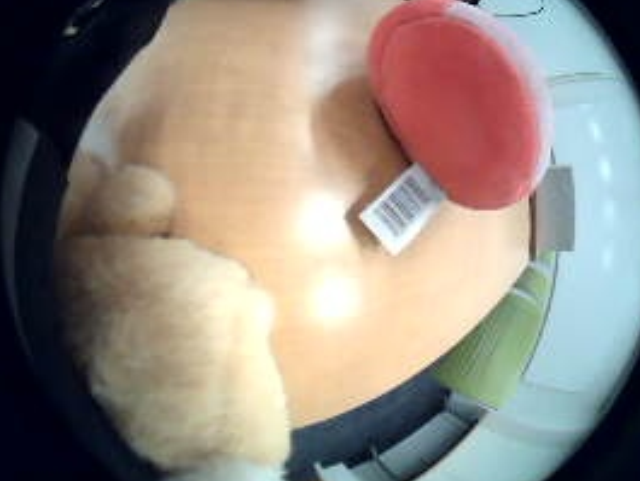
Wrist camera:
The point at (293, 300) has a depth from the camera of 9 cm.
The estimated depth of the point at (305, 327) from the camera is 9 cm.
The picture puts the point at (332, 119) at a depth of 9 cm.
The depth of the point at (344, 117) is 9 cm.
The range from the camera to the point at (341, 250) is 9 cm.
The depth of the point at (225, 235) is 8 cm.
